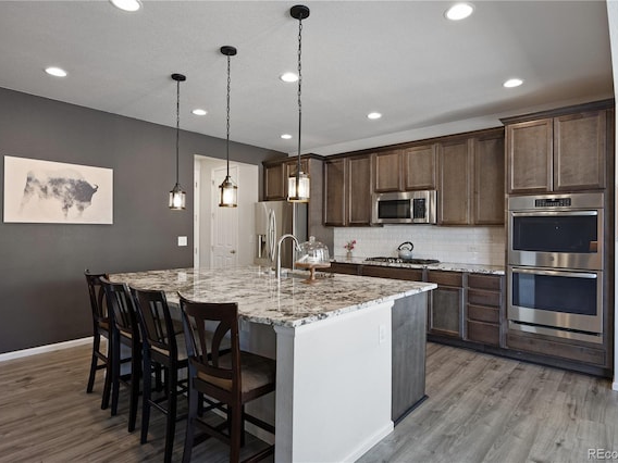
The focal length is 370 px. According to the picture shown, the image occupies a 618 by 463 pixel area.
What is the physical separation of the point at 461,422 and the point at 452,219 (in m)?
2.53

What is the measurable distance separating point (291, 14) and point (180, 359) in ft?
7.35

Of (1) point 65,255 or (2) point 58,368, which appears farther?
(1) point 65,255

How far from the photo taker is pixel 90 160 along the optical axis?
14.1 ft

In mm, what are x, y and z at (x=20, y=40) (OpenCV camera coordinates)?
(-2130, -1408, 2753)

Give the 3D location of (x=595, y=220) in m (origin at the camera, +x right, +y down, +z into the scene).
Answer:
(2.52, -0.10, 3.27)

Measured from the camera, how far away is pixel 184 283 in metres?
2.90

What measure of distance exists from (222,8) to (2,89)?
2.85 meters

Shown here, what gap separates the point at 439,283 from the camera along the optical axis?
425 cm

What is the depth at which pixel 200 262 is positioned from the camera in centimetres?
680

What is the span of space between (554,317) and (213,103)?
13.4ft

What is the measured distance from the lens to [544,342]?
3579mm

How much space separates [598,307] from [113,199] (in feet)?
16.9

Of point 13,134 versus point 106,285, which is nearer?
point 106,285

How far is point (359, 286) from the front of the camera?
2.62 metres

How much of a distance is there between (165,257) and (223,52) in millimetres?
3009

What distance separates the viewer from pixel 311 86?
3584mm

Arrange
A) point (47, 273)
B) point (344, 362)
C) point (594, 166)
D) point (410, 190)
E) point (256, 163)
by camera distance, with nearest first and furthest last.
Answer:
1. point (344, 362)
2. point (594, 166)
3. point (47, 273)
4. point (410, 190)
5. point (256, 163)

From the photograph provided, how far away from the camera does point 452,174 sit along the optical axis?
448cm

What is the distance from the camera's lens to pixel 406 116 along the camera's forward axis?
4.53m

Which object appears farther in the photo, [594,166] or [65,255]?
[65,255]

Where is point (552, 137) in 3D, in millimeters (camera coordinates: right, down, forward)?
(2285, -884, 3491)

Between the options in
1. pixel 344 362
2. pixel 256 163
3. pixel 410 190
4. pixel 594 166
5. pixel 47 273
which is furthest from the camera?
pixel 256 163
